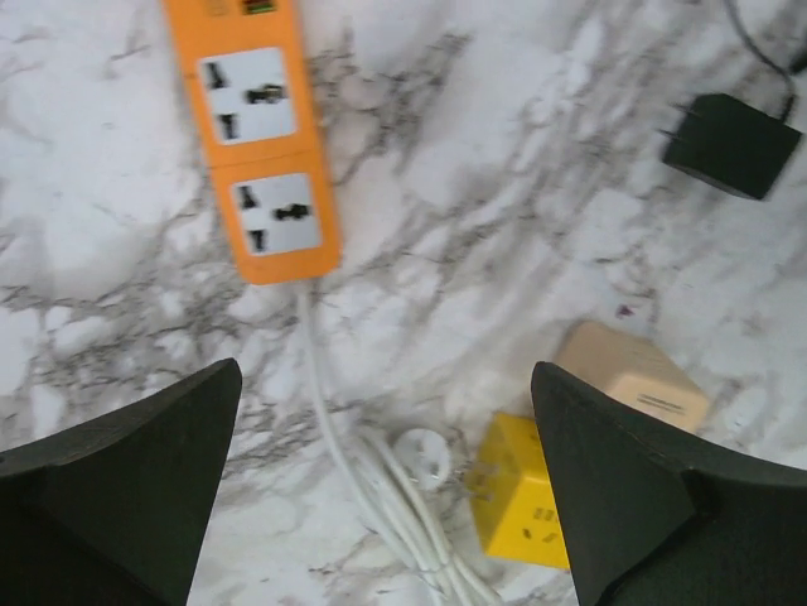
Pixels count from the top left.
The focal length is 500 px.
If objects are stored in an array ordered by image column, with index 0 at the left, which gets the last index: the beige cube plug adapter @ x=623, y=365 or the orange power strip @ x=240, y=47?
The beige cube plug adapter.
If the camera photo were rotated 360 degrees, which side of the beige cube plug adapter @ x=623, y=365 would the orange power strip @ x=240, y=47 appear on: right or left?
Left.
